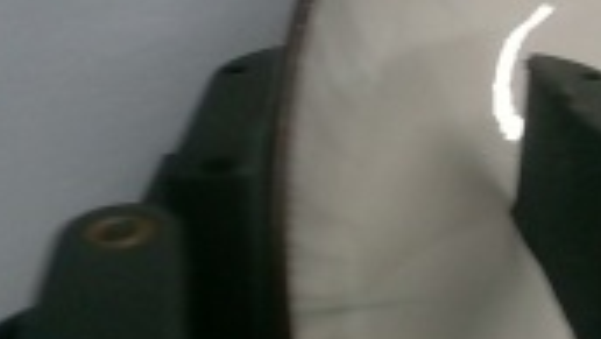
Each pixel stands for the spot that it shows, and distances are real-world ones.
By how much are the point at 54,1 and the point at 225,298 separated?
5.4 cm

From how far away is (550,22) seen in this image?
12.4cm

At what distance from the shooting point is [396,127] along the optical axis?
0.357 ft

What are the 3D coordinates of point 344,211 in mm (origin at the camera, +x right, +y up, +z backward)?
(6, -6, -102)

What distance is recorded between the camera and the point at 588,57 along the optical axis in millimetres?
127

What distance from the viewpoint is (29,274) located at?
100 millimetres

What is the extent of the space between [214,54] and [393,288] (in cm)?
4.3

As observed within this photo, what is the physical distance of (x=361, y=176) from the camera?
0.104 meters

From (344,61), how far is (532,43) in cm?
3.9

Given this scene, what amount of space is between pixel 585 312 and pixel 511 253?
0.113 ft

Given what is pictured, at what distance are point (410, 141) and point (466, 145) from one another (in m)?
0.011

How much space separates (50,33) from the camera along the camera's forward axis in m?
0.107

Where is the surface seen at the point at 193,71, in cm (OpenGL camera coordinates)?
(-1.5, 1.4, -11.2)

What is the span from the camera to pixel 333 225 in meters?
0.100

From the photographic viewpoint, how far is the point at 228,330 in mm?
79

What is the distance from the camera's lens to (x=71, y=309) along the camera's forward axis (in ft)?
0.205

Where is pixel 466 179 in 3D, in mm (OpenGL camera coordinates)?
(25, -2, -114)
